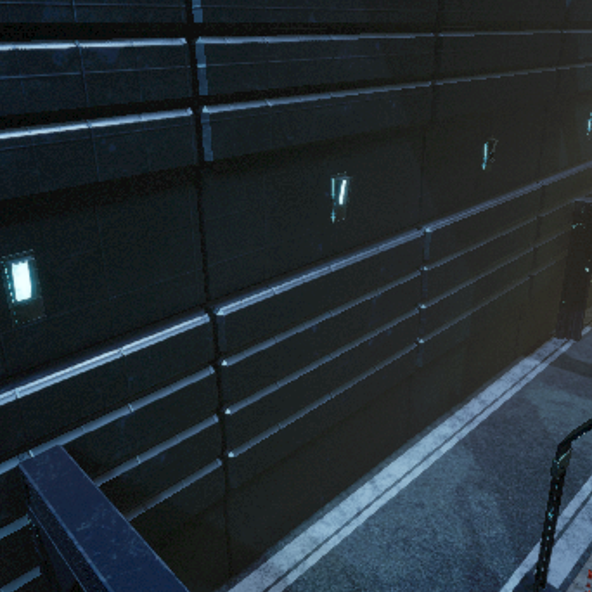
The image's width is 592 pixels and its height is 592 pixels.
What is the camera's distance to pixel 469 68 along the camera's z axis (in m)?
12.2

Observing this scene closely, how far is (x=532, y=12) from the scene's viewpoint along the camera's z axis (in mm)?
13557

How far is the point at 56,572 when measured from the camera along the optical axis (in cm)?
701

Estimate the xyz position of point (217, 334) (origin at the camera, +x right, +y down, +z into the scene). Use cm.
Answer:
(-134, 63, 913)

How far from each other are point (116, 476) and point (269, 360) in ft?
10.6

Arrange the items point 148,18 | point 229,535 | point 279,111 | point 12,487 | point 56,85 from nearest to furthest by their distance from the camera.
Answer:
point 56,85
point 148,18
point 12,487
point 279,111
point 229,535

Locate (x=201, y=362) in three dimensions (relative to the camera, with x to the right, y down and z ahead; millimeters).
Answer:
(-1556, 1057, 8887)

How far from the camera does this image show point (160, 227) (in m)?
7.87

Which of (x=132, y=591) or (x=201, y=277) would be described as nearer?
(x=132, y=591)

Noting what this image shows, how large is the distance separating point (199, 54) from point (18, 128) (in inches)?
108

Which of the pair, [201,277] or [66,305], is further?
[201,277]

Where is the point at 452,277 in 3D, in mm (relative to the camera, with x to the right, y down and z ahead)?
(3801, -491, 14177)

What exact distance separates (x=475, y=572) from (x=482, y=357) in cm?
693

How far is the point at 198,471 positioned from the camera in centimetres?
962

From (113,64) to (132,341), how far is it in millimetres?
3814

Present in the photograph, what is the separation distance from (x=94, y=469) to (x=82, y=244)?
331cm

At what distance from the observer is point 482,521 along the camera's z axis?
1285 cm

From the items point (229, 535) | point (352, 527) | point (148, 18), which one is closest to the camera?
point (148, 18)

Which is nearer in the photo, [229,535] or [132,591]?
[132,591]

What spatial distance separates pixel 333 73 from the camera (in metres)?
9.27

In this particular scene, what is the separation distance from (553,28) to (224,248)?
38.8 ft

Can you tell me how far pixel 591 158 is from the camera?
19930 millimetres

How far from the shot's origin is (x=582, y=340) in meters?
20.4
